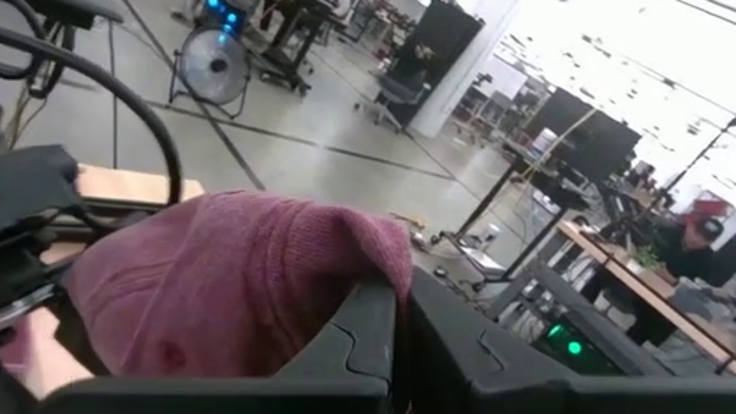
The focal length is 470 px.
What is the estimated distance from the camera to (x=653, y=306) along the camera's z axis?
2.547m

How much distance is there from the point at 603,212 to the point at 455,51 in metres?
2.815

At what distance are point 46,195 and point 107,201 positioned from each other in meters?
0.504

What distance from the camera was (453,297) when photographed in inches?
3.41

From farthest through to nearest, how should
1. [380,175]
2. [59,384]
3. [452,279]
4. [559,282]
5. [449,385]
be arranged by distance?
[380,175], [452,279], [559,282], [59,384], [449,385]

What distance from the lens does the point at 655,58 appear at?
3975 mm

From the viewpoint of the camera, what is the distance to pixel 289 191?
10.144ft

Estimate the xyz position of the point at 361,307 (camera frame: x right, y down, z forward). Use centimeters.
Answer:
(-0.1, 1.7, 8.1)

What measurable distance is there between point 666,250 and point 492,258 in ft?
3.899

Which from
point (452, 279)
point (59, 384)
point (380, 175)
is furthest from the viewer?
point (380, 175)

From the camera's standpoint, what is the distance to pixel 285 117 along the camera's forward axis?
415.0cm

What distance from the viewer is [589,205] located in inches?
124.08

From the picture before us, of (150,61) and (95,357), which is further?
(150,61)

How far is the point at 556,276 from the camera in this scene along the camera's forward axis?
9.438 feet

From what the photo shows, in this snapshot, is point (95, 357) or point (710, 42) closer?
point (95, 357)

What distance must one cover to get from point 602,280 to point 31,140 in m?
3.079

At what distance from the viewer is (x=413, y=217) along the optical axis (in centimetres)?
392.0

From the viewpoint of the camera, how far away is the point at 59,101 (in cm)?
242.0

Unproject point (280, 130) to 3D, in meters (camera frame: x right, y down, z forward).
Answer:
(-0.721, -0.630, 3.830)

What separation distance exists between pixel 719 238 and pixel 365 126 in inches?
133.72

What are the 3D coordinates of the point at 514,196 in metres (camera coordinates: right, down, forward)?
(1.166, -0.082, 3.786)

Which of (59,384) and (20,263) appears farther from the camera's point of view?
(59,384)

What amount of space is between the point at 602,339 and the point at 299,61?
3.698 metres
